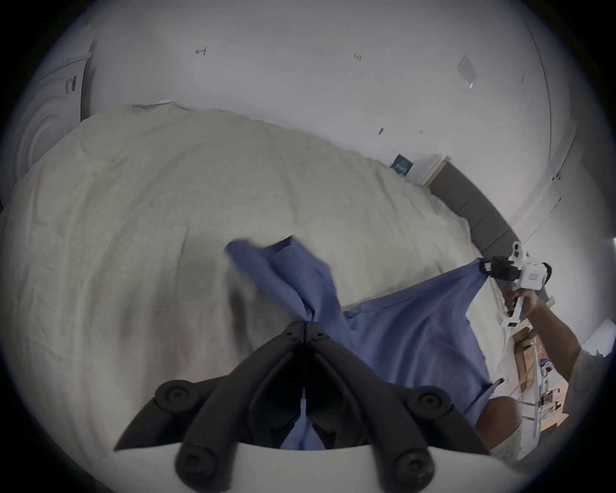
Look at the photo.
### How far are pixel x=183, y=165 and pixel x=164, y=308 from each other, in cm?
25.2 centimetres

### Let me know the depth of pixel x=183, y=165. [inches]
9.9 inches

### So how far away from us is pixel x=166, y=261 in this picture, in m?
0.157 metres

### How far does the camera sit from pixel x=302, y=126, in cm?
75.4 centimetres

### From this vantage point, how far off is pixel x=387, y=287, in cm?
28.7 centimetres

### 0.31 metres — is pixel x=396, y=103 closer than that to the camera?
No

